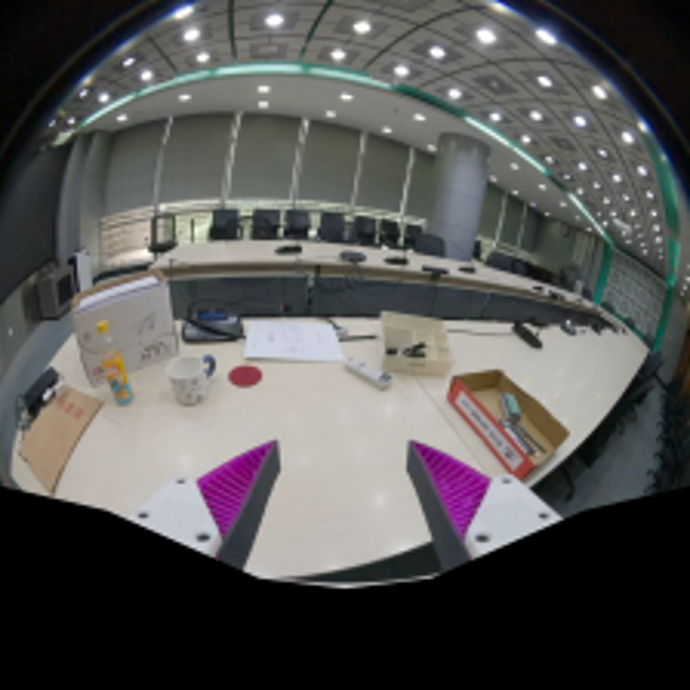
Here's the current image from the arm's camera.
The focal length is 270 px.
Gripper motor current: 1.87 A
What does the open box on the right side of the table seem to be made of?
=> Cardboard
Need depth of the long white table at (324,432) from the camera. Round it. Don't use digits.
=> fifty-five centimetres
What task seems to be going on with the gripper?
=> Possibly getting ready to pick something up
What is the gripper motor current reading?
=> 1.87 A
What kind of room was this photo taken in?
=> It looks like a large conference room with long tables and rows of dark chairs.
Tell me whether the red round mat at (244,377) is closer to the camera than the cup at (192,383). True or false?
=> false
